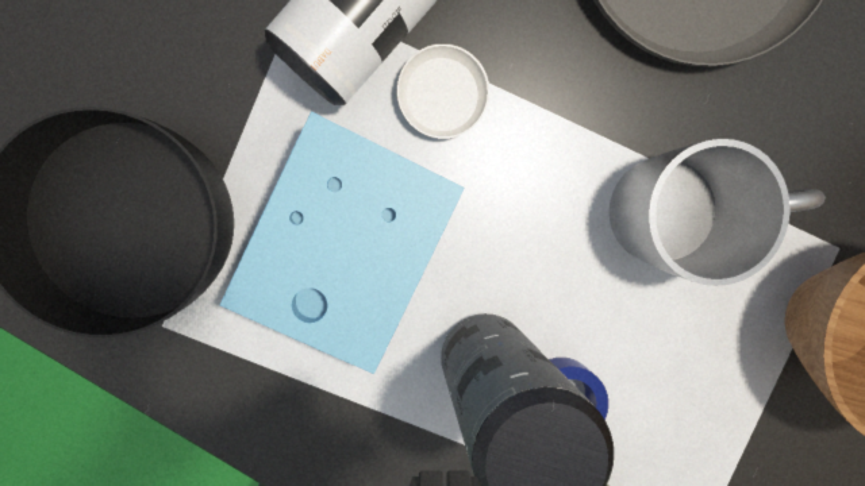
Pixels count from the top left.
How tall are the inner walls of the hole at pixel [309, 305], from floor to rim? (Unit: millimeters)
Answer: 12
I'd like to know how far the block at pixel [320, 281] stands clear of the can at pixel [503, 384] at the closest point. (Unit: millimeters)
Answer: 34
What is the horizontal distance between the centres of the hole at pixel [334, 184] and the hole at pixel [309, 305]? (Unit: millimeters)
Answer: 62
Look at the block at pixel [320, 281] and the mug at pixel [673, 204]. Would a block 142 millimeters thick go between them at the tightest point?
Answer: no
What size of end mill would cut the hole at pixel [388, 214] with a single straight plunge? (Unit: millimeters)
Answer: 7
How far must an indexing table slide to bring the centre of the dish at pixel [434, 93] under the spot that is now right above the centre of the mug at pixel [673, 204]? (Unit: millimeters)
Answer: 150
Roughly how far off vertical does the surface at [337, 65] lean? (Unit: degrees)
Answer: 54
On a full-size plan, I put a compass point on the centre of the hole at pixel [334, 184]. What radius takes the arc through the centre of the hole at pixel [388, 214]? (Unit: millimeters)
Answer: 31
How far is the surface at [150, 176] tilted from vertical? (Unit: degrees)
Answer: 90
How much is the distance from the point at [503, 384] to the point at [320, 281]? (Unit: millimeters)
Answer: 109
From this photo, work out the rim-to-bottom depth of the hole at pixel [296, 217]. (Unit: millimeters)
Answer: 8
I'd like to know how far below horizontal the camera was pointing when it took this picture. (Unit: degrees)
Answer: 84
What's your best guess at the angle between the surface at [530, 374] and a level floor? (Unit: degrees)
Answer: 90
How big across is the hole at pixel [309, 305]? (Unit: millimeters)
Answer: 18
